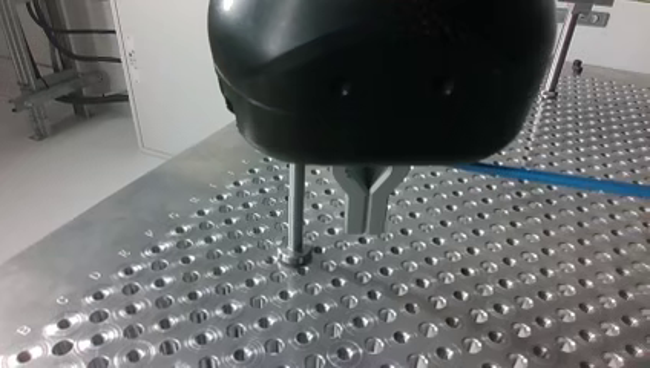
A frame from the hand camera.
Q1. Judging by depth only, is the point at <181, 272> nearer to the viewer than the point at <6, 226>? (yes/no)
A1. yes

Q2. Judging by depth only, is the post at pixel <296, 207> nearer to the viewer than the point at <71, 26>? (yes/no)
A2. yes

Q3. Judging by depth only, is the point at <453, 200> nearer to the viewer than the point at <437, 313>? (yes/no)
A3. no

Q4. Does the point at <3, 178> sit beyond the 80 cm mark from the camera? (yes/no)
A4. yes

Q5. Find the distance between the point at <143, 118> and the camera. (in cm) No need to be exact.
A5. 169 cm

